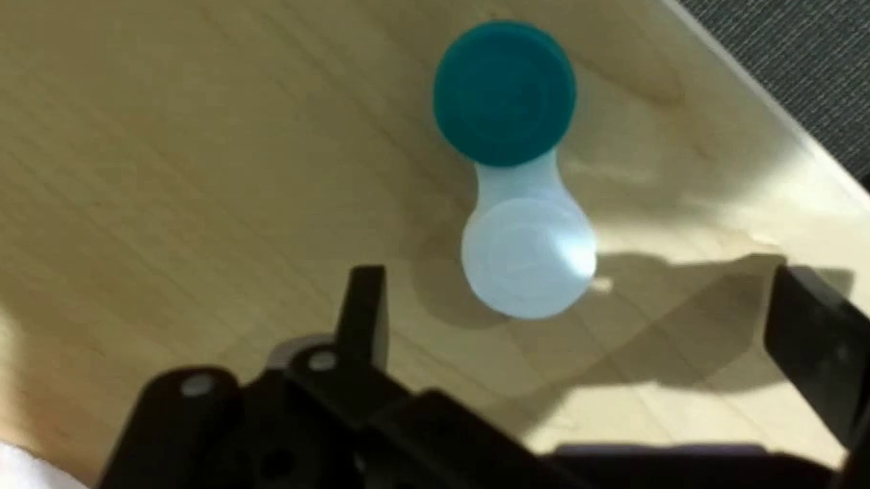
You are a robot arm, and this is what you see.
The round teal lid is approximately 1 inch in width.
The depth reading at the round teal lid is 6 inches.
